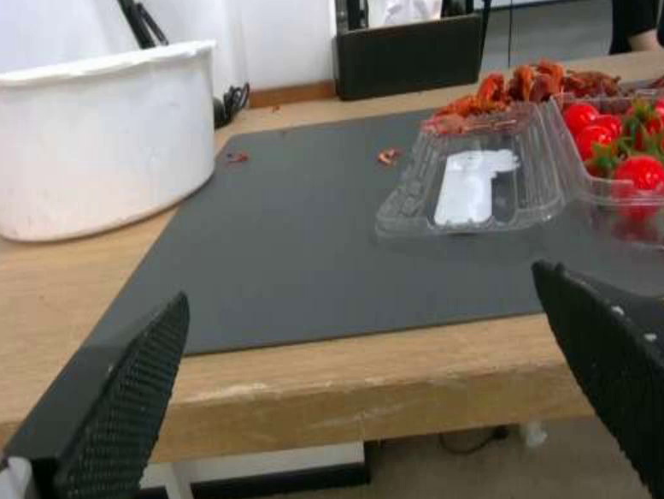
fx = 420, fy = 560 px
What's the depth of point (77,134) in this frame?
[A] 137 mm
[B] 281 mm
[B]
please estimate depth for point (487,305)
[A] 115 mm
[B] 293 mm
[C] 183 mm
[C]
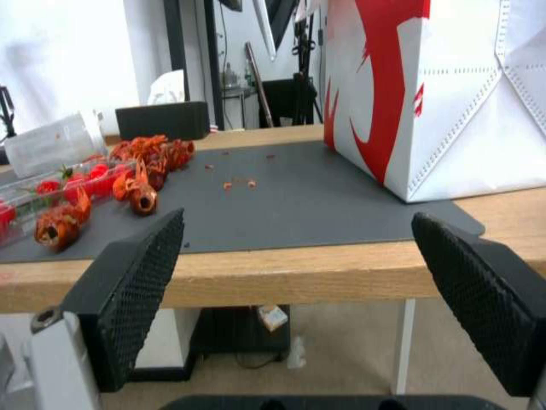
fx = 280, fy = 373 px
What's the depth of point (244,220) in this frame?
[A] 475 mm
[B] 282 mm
[B]
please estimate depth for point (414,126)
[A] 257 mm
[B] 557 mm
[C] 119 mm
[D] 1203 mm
[A]
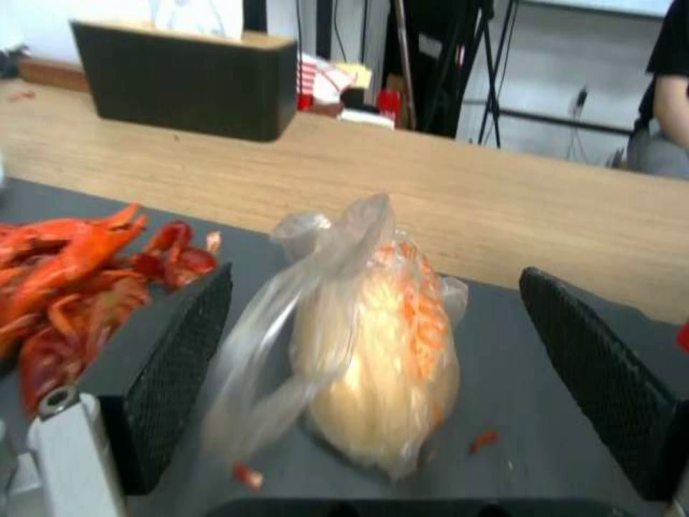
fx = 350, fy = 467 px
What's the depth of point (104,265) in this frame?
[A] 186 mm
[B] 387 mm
[A]
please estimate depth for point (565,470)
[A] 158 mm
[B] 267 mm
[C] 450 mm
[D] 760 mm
[A]
